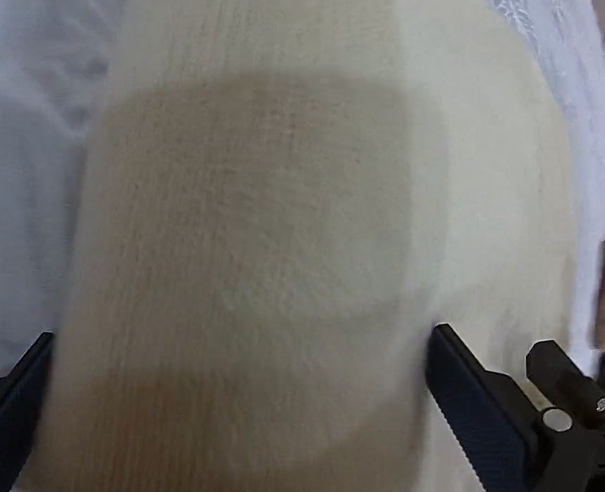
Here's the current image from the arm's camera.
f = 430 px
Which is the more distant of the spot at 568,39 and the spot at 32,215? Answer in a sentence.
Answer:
Comparing the spot at 32,215 and the spot at 568,39, the more distant object is the spot at 568,39.
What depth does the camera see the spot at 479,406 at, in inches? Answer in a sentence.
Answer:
The depth of the spot at 479,406 is 3.5 inches.
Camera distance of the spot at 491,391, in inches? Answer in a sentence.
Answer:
From the viewpoint of this photo, the spot at 491,391 is 3.4 inches away.
